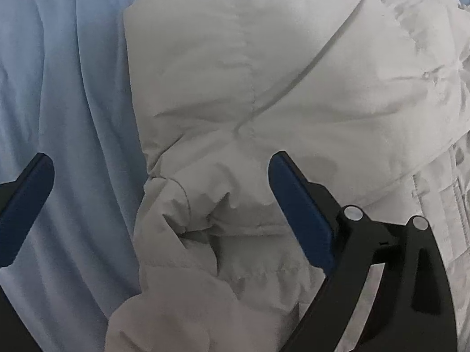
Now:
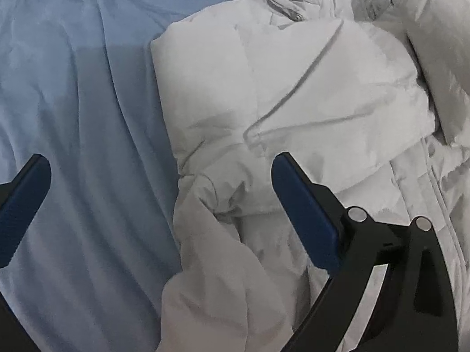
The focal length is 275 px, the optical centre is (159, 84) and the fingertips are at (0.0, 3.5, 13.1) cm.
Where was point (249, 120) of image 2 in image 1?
[243, 111]
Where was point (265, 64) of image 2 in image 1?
[264, 39]
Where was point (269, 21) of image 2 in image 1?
out of view
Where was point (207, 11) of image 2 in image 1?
out of view
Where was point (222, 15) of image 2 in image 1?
out of view
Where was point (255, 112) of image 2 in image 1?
[251, 101]
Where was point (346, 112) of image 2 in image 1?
[366, 105]
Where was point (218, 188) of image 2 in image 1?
[193, 201]
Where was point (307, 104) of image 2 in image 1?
[316, 93]
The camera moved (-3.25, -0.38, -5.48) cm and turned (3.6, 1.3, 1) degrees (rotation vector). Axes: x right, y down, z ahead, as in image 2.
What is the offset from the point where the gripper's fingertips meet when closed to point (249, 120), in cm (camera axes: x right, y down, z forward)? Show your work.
Same point in image 1: (243, 111)
Lens distortion: too large to triangulate
Estimated depth ≈ 23.5 cm
Right of the camera ≈ 8.1 cm
Down from the camera ≈ 3.2 cm
From the fingertips = (right, down, depth) - fingertips = (8.1, 3.2, 23.5) - (0.0, 3.5, 13.1) = (8.1, -0.3, 10.4) cm
Between the fingers? no
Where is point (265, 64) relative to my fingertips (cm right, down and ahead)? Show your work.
Same point in image 1: (264, 39)
Lens distortion: too large to triangulate
Estimated depth ≈ 25.4 cm
Right of the camera ≈ 10.4 cm
Down from the camera ≈ -1.9 cm
From the fingertips = (right, down, depth) - fingertips = (10.4, -1.9, 25.4) - (0.0, 3.5, 13.1) = (10.4, -5.4, 12.3) cm
Between the fingers? no
